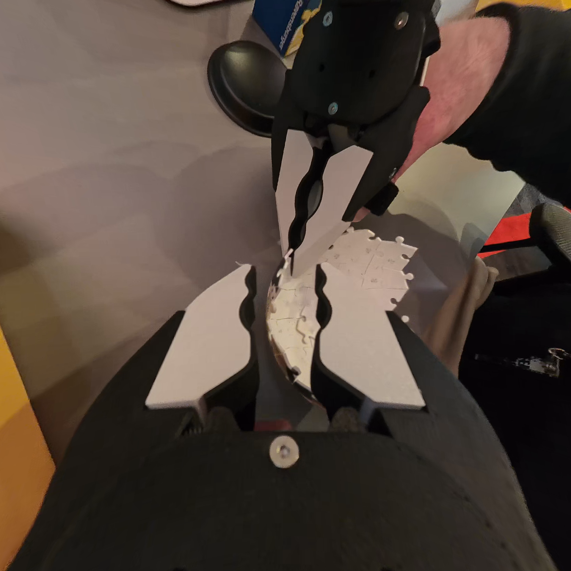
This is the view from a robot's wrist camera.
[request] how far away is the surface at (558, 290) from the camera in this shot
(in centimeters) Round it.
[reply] 28 cm
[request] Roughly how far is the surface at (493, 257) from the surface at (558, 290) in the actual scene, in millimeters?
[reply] 1781 mm
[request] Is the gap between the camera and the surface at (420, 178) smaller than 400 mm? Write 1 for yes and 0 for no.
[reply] 1
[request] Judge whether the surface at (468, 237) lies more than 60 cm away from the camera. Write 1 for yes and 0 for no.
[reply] 0
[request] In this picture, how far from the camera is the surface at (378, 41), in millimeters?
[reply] 117 mm
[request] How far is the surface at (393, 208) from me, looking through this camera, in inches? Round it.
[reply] 12 in
